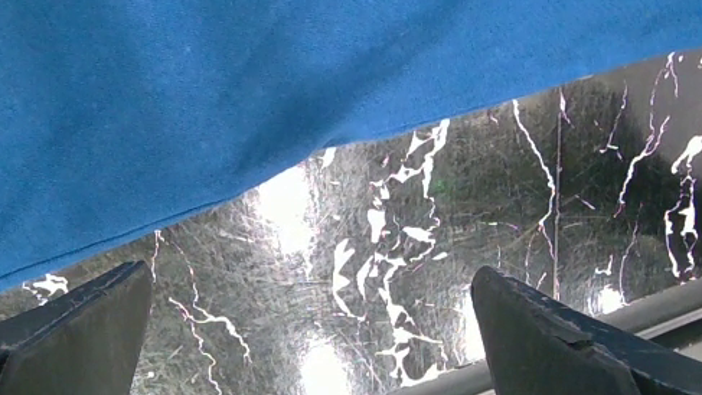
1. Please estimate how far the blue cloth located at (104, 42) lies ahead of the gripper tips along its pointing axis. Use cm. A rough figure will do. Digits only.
6
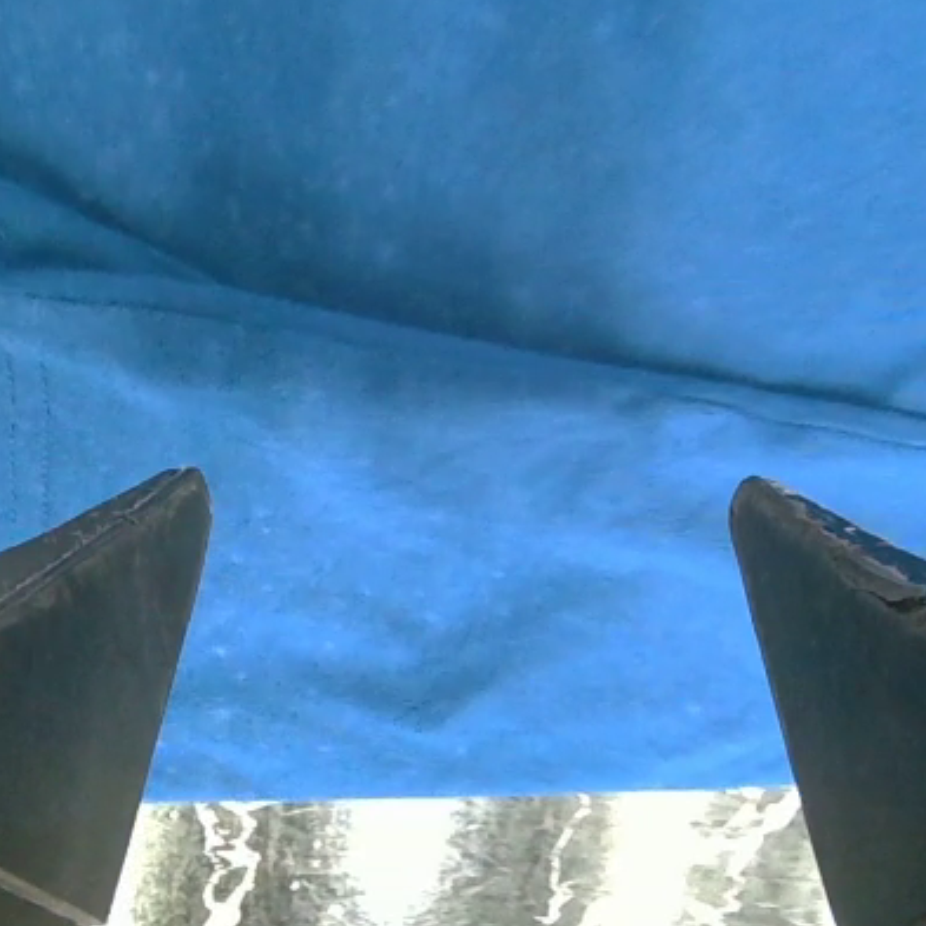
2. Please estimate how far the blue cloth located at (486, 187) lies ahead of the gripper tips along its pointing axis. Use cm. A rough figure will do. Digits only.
7
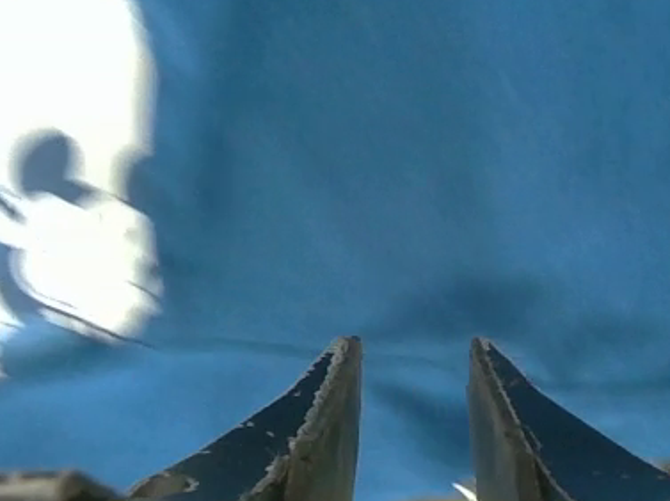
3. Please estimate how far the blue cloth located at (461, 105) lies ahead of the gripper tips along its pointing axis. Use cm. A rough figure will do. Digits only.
9
